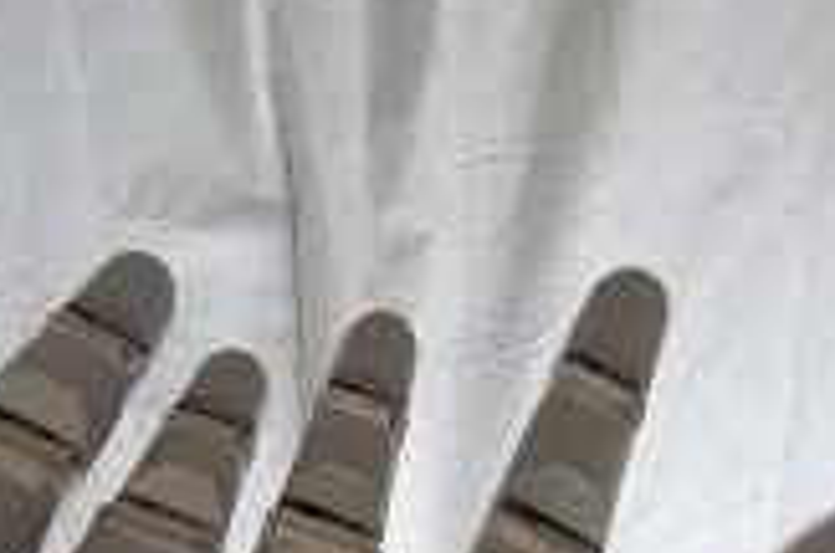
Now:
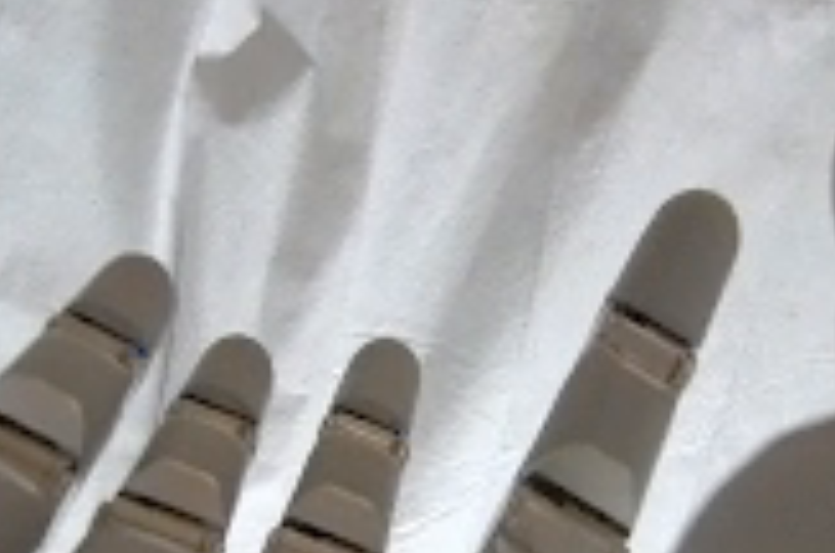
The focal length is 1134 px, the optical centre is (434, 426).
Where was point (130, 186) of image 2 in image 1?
[225, 74]
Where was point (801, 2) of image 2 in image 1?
out of view
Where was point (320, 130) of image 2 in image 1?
out of view
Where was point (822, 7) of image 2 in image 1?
out of view
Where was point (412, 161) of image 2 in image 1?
out of view
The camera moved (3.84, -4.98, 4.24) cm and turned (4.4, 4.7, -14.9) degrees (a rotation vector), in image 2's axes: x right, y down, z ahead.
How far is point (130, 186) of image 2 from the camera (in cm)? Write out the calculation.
In image 1: (225, 74)
Lens distortion: small, but non-square pixels can throw off triangulation
Estimated depth ≈ 64.0 cm
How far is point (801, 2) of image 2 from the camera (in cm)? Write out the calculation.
In image 1: out of view, so can't triangulate
Estimated depth ≈ 77.5 cm
